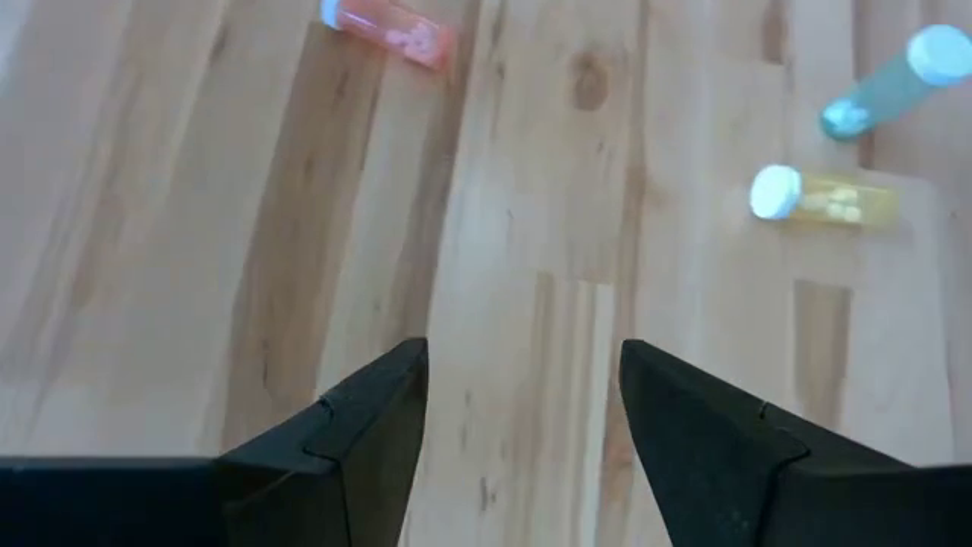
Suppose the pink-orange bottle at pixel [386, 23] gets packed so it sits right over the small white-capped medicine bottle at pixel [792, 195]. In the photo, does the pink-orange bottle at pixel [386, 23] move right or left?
right
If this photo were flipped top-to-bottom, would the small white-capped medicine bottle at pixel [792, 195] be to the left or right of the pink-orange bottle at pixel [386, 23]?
right
